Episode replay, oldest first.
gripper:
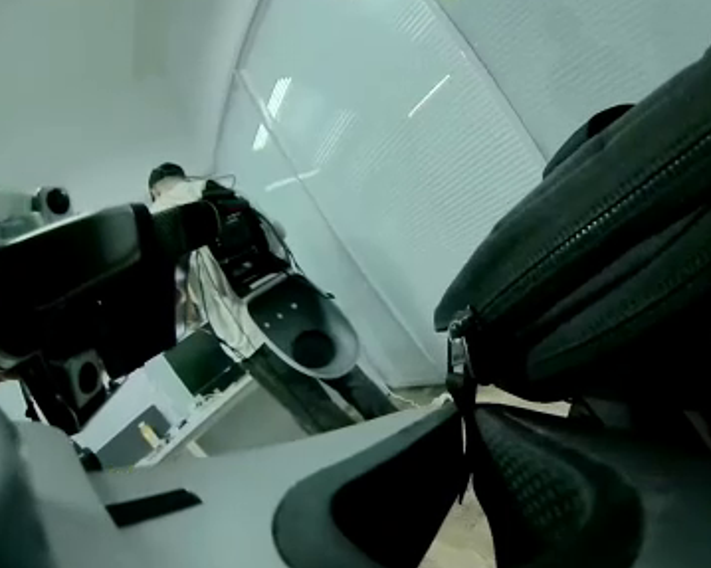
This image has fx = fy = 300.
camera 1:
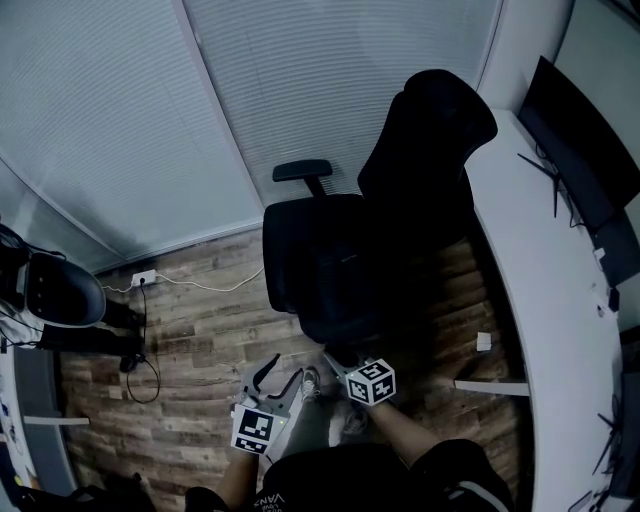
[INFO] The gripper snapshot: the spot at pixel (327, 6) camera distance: 1.06m
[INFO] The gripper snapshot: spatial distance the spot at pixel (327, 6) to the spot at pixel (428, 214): 1.05m
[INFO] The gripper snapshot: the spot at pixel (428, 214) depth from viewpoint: 1.22m
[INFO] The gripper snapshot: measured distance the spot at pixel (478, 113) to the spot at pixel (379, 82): 0.46m
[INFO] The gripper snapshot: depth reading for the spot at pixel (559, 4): 0.49m
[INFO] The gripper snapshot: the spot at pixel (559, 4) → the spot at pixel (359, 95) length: 0.87m
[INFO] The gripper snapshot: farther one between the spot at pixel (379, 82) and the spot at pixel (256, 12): The spot at pixel (256, 12)
